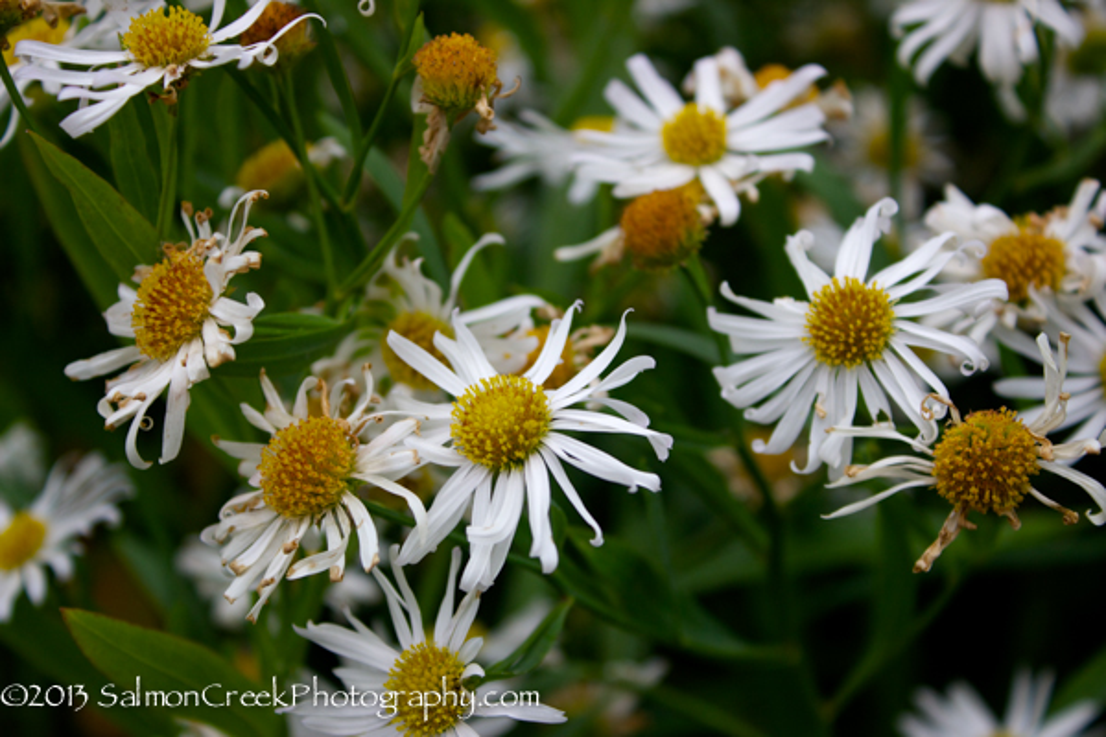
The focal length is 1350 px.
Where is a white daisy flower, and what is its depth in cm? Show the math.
Pixel: (845, 343)
Edges: (734, 406), (963, 247)
Span in pixels = sqrt((963 - 734)^2 + (406 - 247)^2) = 279 px
Physical span ≈ 2.5 cm
Distance from the camera = focal length * physical span / span in pixels = 1350 * 2.5 / 279 = 12.1 cm
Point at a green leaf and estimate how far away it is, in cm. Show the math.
Pixel: (102, 212)
Edges: (34, 133), (144, 262)
Span in pixels = sqrt((144 - 34)^2 + (262 - 133)^2) = 170 px
Physical span ≈ 1.5 cm
Distance from the camera = focal length * physical span / span in pixels = 1350 * 1.5 / 170 = 11.9 cm
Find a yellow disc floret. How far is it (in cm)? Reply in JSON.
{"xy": [170, 304], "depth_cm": 11.5}
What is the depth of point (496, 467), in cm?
11.6
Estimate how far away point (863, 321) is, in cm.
12.1
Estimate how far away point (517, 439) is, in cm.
11.5
